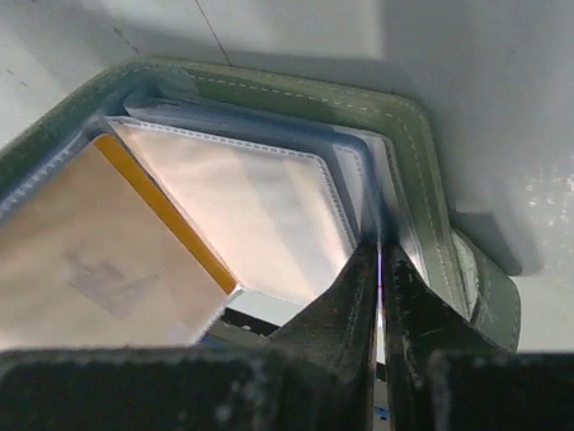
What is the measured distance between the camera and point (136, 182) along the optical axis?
16.0cm

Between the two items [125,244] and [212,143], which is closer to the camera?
[212,143]

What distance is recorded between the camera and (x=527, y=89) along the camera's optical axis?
85 mm

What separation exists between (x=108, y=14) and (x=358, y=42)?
0.210 feet

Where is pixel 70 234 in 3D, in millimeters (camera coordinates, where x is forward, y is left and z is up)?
(149, 53, -4)

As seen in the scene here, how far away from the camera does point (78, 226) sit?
150mm

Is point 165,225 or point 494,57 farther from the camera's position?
point 165,225

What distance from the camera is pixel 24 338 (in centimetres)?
14.7

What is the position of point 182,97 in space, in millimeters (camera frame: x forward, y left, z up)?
(134, 24, 28)

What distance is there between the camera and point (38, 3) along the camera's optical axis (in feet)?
0.463

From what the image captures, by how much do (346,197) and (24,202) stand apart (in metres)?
0.074

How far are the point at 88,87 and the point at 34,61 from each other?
40mm

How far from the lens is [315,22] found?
0.098 metres

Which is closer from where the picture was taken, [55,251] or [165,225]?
[55,251]

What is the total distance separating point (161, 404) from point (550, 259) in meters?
0.111

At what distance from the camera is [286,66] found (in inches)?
4.42

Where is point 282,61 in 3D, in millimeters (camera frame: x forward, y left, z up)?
(112, 1, 31)

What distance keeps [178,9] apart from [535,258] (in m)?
0.098

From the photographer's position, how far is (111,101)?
5.55 inches

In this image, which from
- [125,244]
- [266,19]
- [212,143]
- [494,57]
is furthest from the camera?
[125,244]

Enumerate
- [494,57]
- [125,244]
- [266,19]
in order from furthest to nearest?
[125,244]
[266,19]
[494,57]

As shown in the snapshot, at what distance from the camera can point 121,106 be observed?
0.142 meters

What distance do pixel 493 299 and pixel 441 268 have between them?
17mm
